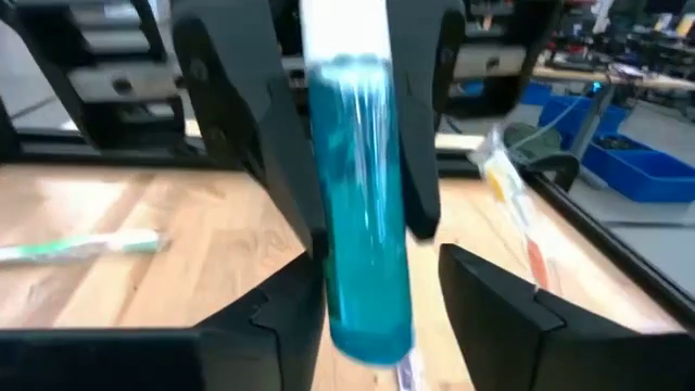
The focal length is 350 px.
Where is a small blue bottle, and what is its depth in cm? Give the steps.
Position in the image: (349, 75)
Edges: (321, 185), (400, 177)
Span in the image = sqrt((400 - 321)^2 + (185 - 177)^2) = 79 px
Actual span ≈ 1.9 cm
Depth = focal length * actual span / span in the image = 350 * 1.9 / 79 = 8.4 cm
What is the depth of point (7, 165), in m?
0.433
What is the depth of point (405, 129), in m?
0.095
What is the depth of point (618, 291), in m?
0.355
